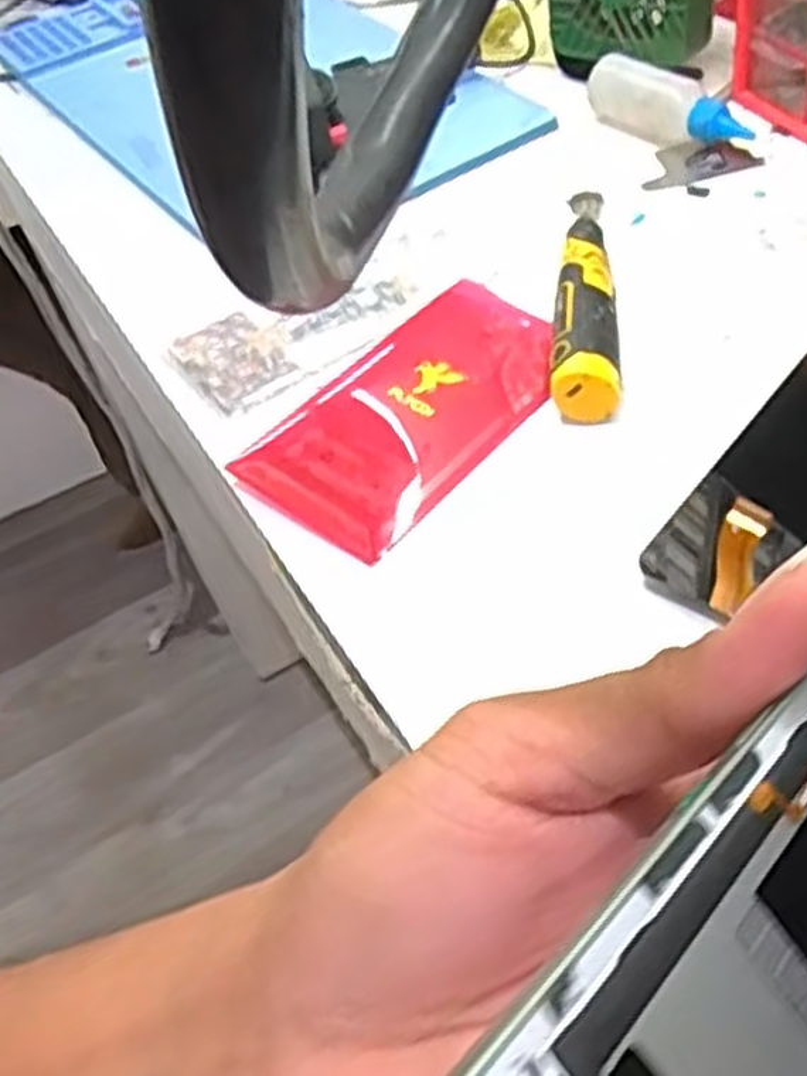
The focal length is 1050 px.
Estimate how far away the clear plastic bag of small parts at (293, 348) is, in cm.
52.0
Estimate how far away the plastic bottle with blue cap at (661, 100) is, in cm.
61.1
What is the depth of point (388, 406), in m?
0.48
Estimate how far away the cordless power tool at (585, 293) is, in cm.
51.1
